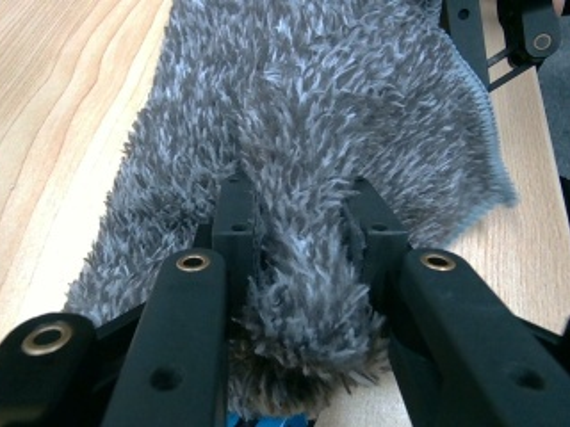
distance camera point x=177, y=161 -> 12.1 centimeters.
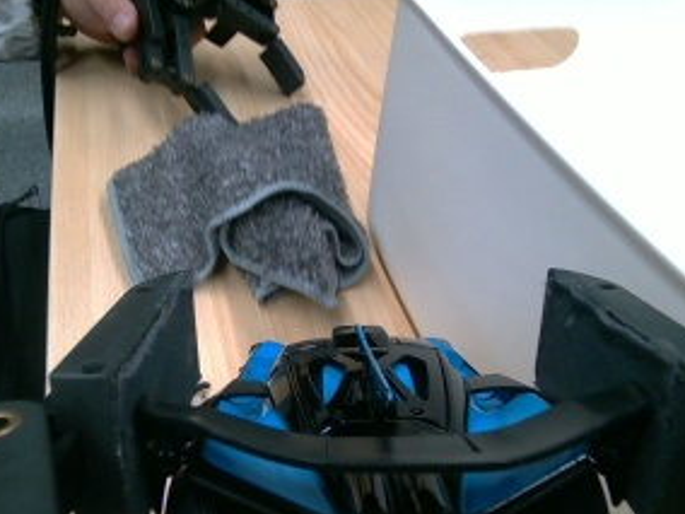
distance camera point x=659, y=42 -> 29.5 centimeters.
